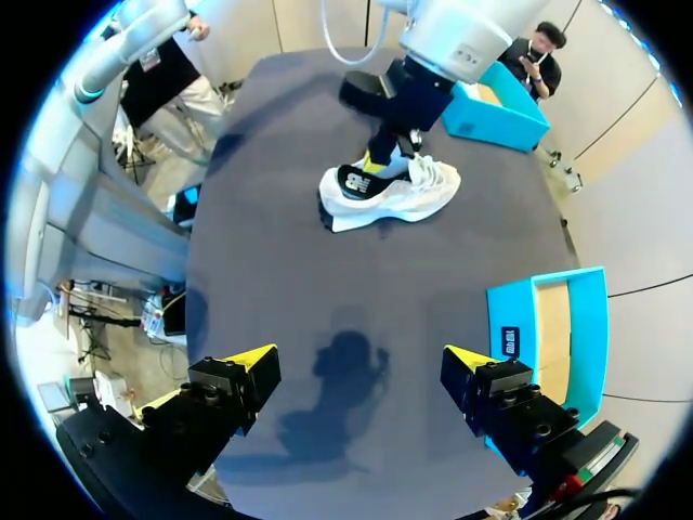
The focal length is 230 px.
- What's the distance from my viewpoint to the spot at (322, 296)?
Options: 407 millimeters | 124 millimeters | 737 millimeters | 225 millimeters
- 407 millimeters
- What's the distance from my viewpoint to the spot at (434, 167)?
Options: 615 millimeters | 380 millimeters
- 380 millimeters
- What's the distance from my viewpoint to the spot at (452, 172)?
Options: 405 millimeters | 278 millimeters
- 405 millimeters
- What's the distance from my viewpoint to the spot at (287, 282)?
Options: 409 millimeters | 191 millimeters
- 409 millimeters
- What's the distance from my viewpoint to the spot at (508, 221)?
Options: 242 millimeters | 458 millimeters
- 458 millimeters
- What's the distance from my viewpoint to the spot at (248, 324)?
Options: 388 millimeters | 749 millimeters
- 388 millimeters
